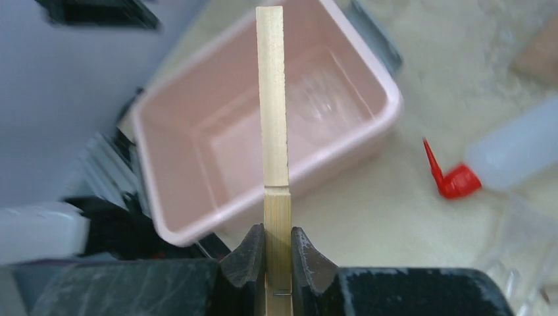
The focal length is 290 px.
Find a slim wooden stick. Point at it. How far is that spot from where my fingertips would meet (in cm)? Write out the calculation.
Where the fingertips would meet: pixel (279, 232), depth ~ 14.6 cm
Slim wooden stick: pixel (272, 99), depth ~ 12.0 cm
Forward = object depth - fingertip depth = 12.0 - 14.6 = -2.6 cm
Right of the fingertips ~ -0.2 cm
Down from the fingertips ~ -6.2 cm
Distance = sqrt(forward**2 + right**2 + down**2) = sqrt((-2.6)**2 + (-0.2)**2 + (-6.2)**2) = 6.7 cm
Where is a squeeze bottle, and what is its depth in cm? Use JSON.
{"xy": [519, 144], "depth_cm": 32.8}
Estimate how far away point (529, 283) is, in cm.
29.5
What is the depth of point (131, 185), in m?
0.552
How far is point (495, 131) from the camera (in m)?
0.342
